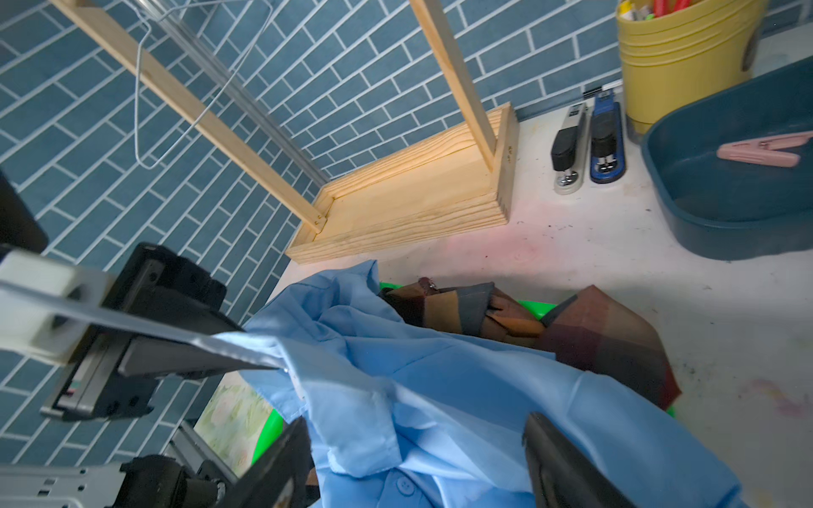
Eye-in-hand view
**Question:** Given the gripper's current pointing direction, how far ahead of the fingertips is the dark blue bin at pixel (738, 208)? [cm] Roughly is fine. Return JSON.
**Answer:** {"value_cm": 22}

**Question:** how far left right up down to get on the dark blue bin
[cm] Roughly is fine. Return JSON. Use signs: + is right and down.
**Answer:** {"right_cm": 32, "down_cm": -1}

